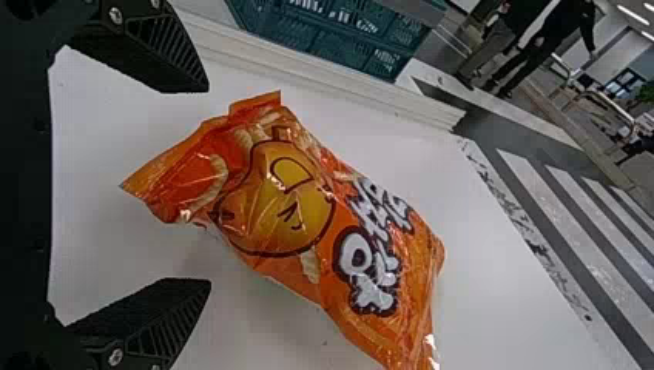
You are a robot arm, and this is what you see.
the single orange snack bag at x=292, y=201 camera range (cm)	19.6
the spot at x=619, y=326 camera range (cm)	210.4
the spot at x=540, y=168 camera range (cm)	349.6
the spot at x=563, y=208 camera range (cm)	302.3
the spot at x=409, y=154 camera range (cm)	49.2
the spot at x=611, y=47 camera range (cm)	805.5
